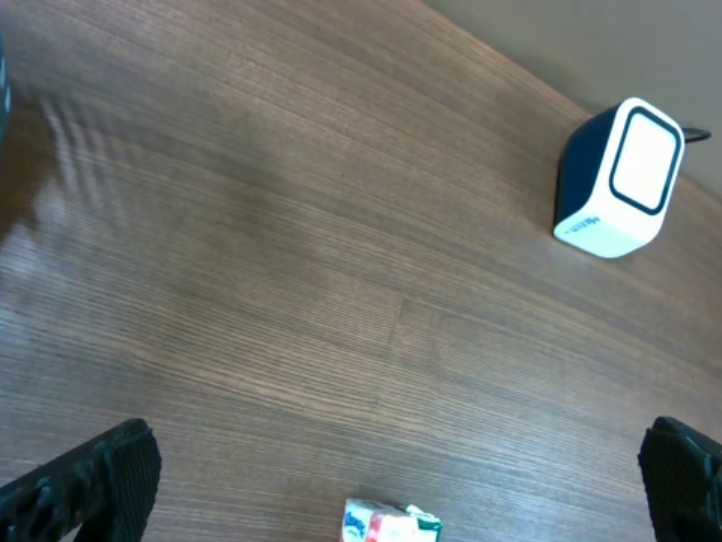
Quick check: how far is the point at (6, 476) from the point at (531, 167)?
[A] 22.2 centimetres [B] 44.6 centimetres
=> B
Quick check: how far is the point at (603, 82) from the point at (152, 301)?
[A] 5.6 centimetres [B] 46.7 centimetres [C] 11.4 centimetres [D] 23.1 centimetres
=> B
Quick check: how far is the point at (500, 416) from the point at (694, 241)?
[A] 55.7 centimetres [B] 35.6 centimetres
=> B
